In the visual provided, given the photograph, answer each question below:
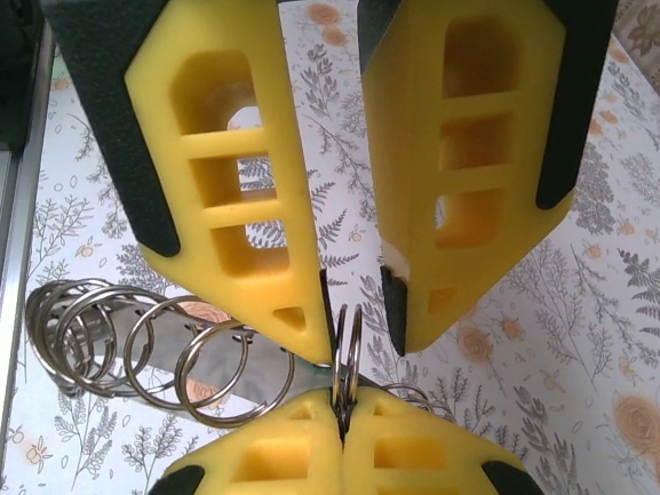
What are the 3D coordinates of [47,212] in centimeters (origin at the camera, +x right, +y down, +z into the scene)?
(-20.9, -2.6, 32.9)

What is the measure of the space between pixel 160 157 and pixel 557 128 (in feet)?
0.187

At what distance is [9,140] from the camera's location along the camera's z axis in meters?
0.343

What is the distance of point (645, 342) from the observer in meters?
0.378

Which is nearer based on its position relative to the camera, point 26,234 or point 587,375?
point 26,234

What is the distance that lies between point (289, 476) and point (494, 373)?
300mm

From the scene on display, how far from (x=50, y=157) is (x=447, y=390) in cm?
35.5

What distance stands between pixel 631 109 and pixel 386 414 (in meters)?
0.625

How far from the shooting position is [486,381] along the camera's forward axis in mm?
333

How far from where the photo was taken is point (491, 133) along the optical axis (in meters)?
0.068

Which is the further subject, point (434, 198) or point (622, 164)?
point (622, 164)

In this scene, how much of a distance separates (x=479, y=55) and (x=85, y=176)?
35.8cm

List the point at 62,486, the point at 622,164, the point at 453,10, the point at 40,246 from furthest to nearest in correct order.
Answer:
the point at 622,164, the point at 40,246, the point at 62,486, the point at 453,10

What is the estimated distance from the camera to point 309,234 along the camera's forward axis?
0.069 m

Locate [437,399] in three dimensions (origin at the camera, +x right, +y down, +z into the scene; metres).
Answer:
(0.077, 0.109, 0.319)

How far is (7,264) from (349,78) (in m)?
0.346

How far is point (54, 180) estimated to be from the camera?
34.3cm

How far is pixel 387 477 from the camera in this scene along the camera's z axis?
0.199ft

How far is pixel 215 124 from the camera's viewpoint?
7.8 cm

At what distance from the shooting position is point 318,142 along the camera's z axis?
0.414m

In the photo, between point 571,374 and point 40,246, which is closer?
point 40,246

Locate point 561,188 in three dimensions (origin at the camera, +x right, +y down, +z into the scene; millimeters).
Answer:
(36, -9, 69)

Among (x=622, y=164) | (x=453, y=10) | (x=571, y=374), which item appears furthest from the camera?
(x=622, y=164)
